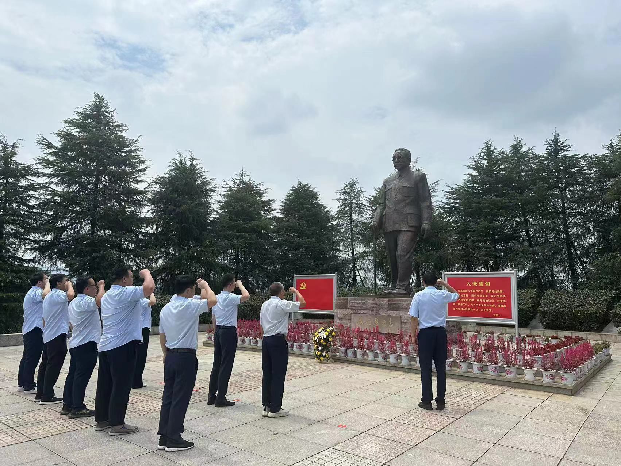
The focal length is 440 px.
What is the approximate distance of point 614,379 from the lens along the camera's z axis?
24.3ft

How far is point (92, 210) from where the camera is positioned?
18918 mm

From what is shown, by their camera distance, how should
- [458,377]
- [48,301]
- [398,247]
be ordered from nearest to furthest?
[48,301], [458,377], [398,247]

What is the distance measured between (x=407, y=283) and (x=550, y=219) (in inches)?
629

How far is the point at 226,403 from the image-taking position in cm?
547

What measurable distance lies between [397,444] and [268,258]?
21.4m

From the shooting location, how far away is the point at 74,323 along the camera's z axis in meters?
5.07

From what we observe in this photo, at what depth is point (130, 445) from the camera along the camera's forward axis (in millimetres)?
4034

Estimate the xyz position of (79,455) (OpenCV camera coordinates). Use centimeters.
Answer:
(-200, 193, 377)

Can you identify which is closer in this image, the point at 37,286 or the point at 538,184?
the point at 37,286

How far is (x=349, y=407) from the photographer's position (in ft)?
17.8

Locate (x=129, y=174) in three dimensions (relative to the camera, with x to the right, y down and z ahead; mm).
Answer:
(-8277, -2670, 19903)

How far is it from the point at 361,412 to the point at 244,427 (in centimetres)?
144

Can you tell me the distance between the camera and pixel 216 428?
4585mm

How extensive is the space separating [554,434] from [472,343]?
11.5 ft

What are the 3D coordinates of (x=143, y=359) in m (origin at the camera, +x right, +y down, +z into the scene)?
(-2.64, 2.00, 6.89)

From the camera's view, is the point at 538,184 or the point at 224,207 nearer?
the point at 538,184

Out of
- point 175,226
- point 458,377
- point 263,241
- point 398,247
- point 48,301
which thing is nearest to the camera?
point 48,301

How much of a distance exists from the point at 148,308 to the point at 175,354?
10.7 feet

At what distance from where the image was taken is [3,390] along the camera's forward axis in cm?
653

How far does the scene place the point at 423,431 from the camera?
14.6 feet

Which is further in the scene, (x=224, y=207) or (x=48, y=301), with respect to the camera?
(x=224, y=207)

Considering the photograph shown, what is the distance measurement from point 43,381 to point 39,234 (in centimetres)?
1469
